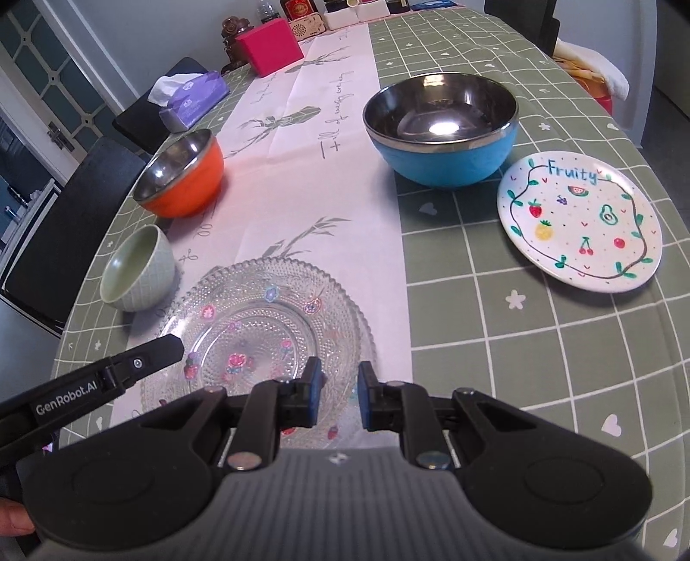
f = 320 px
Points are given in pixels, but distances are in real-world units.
line length point (512,375) to point (323,326) ... 117 mm
measured depth of point (263,144) ... 412 mm
distance from point (263,144) to point (251,107) ... 191 mm
